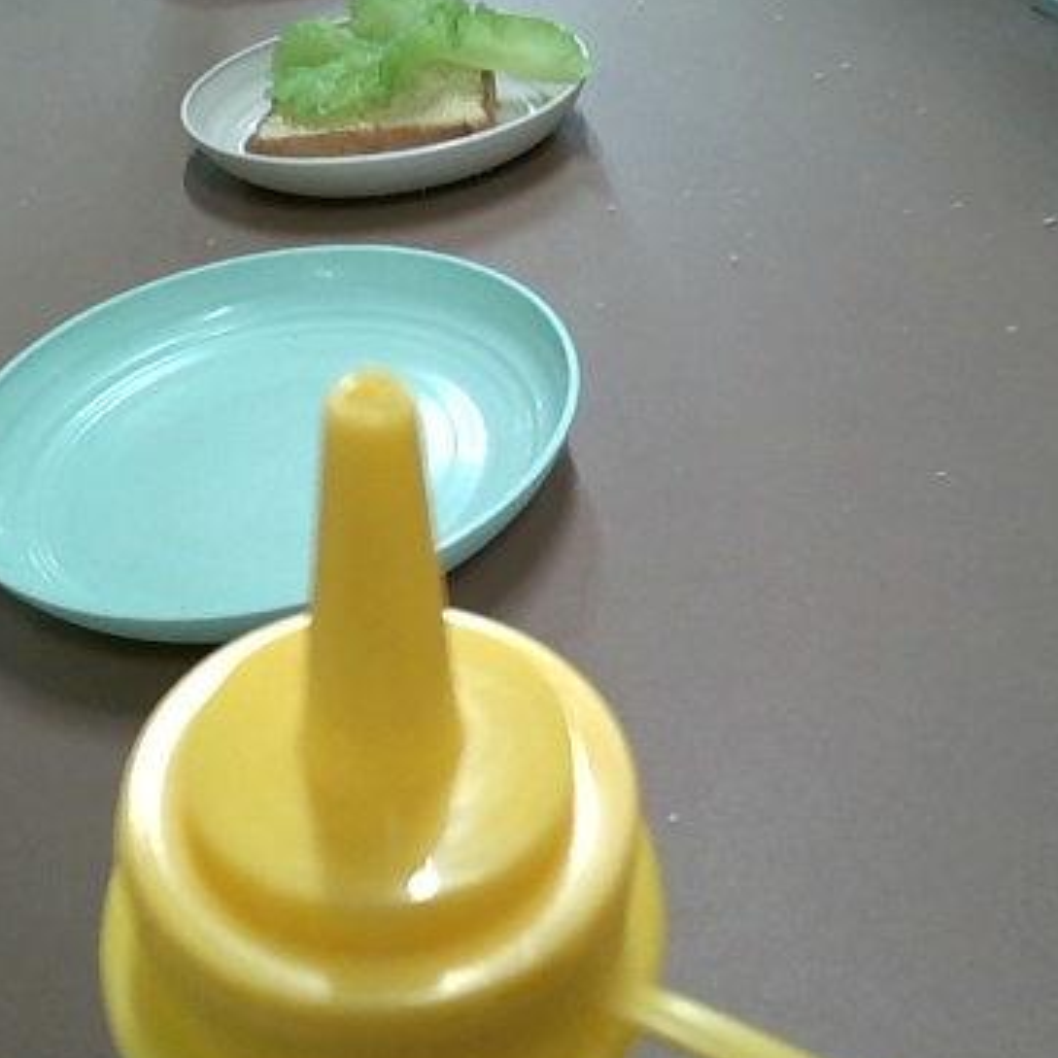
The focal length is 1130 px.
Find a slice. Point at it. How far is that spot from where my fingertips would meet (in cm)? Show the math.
Where the fingertips would meet: pixel (417, 1045), depth ≈ 16.4 cm
Slice: pixel (447, 103), depth ≈ 52.2 cm
Ahead = object depth - fingertip depth = 52.2 - 16.4 = 35.8 cm
Right of the fingertips ≈ -1.0 cm
Down from the fingertips ≈ -30.7 cm
Total distance = sqrt(ahead^2 + right^2 + down^2) = sqrt(35.8^2 + (-1.0)^2 + (-30.7)^2) = 47.2 cm
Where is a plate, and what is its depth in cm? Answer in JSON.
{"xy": [129, 476], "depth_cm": 36.5}
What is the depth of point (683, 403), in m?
0.376
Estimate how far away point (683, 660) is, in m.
0.295
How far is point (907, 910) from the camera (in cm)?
23.9
